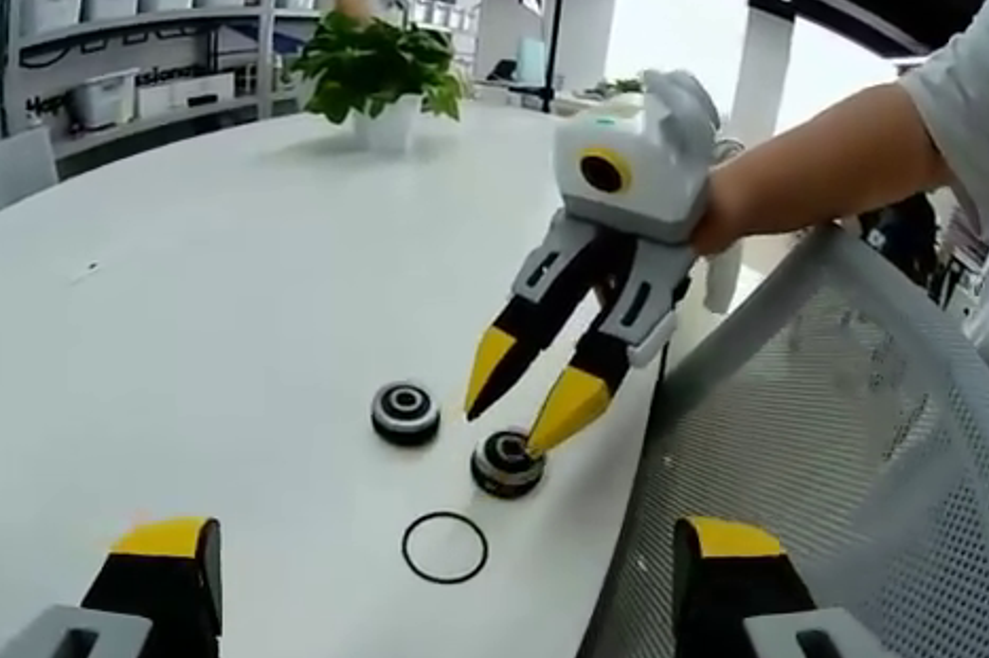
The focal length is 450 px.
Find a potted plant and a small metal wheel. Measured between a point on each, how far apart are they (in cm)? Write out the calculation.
Potted plant: pixel (382, 70), depth ≈ 75.5 cm
Small metal wheel: pixel (405, 417), depth ≈ 26.5 cm
Gap across the image ≈ 55.2 cm
Depth gap = 75.5 − 26.5 = 49.0 cm
Total distance = √(gap across the image² + depth gap²) = √(55.2² + 49.0²) = 73.8 cm
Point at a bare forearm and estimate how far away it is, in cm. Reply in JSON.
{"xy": [810, 185], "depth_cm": 23.3}
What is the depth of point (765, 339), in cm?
27.5
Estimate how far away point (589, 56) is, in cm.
479.3
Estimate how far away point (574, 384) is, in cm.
20.3
